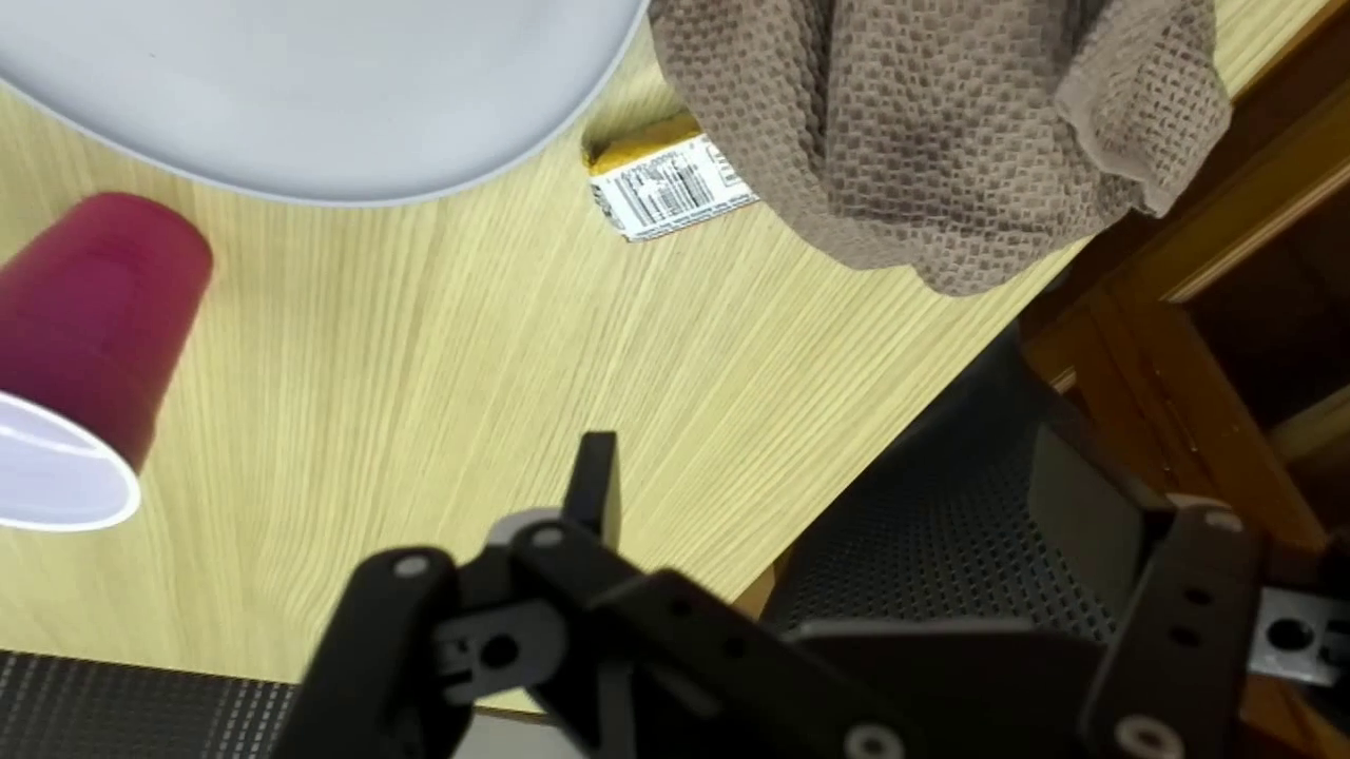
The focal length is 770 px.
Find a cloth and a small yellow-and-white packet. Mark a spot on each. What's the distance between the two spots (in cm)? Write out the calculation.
Cloth: at (940, 137), depth ≈ 22.4 cm
Small yellow-and-white packet: at (676, 186), depth ≈ 29.4 cm
Offset in the image plane ≈ 7.7 cm
Depth offset = 29.4 − 22.4 = 7.0 cm
Total distance = √(offset in the image plane² + depth offset²) = √(7.7² + 7.0²) = 10.4 cm
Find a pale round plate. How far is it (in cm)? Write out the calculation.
Location: (315, 83)
Edge pixels: (33, 103), (585, 103)
Size in the image = 585 − 33 = 552 px
True size ≈ 19.6 cm
Distance = focal length × true size ÷ size in the image = 770 × 19.6 ÷ 552 = 27.3 cm
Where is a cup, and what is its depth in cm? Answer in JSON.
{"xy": [101, 307], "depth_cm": 28.6}
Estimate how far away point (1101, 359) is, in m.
1.132
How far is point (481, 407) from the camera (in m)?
0.437
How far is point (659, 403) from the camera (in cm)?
43.6
